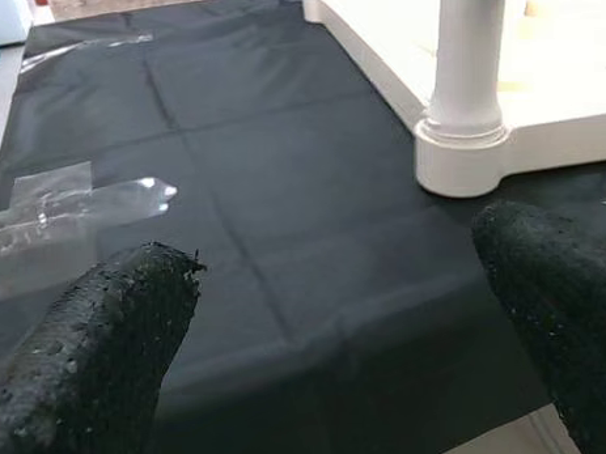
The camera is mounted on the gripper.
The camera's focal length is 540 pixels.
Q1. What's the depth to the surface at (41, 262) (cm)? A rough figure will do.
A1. 32cm

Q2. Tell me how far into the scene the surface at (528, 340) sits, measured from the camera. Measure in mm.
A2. 88mm

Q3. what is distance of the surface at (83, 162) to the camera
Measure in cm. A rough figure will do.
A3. 42cm

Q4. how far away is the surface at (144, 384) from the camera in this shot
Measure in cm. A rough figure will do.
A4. 8cm

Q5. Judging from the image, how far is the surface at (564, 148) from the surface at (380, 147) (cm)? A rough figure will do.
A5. 13cm

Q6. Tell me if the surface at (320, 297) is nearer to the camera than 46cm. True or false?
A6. true

